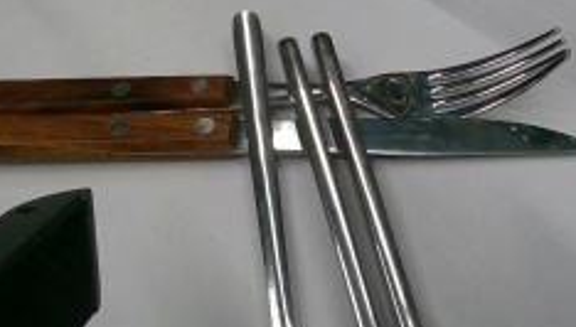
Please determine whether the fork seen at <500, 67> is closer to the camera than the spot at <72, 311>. nope
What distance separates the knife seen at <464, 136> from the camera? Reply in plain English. The distance from the camera to the knife seen at <464, 136> comes out to 16.1 centimetres.
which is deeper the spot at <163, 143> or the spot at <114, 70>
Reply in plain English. Between the spot at <163, 143> and the spot at <114, 70>, the more distant from the lens is the spot at <114, 70>.
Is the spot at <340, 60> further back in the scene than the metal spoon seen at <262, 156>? yep
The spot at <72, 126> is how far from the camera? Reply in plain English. As far as I can tell, the spot at <72, 126> is 16.6 centimetres from the camera.
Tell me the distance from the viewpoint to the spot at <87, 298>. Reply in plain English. Looking through the camera, the spot at <87, 298> is about 7.7 centimetres away.
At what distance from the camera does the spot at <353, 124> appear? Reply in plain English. The spot at <353, 124> is at a depth of 16.2 centimetres.
